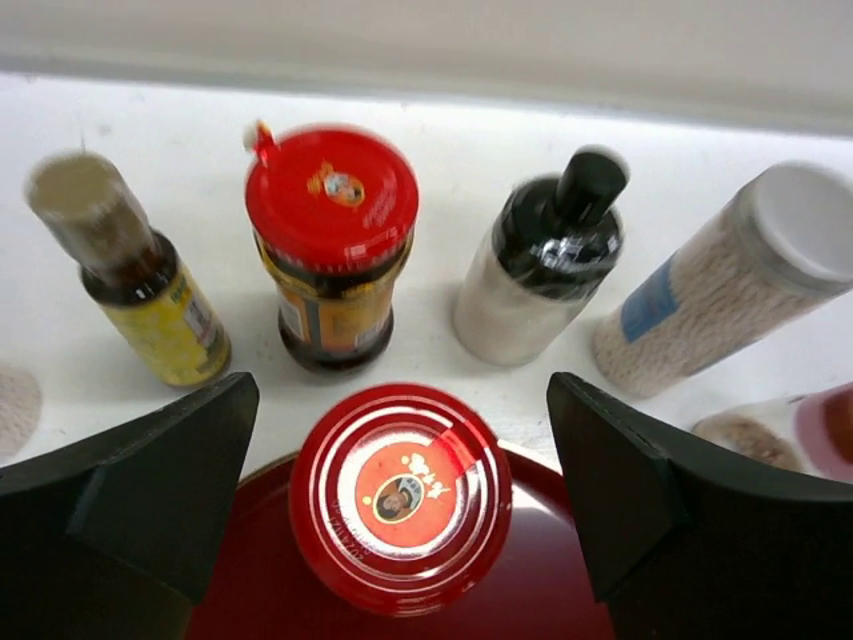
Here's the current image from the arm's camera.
Between the slim yellow-labelled bottle and the dark red tray, the nearer to the camera turns out to be the slim yellow-labelled bottle.
The width across the red-lidded dark jar at (401, 483) works out to 6 cm.
Measured from the camera, the red-lidded dark jar at (401, 483) is 15 cm away.
